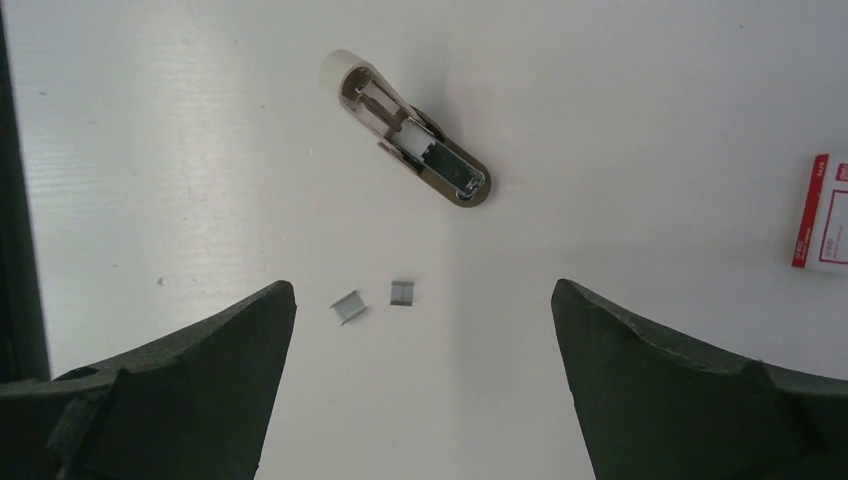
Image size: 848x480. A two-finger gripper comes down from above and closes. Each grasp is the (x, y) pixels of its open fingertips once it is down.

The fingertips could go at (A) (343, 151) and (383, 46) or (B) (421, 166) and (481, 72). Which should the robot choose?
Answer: A

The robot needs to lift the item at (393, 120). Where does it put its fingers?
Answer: [[362, 169], [424, 63]]

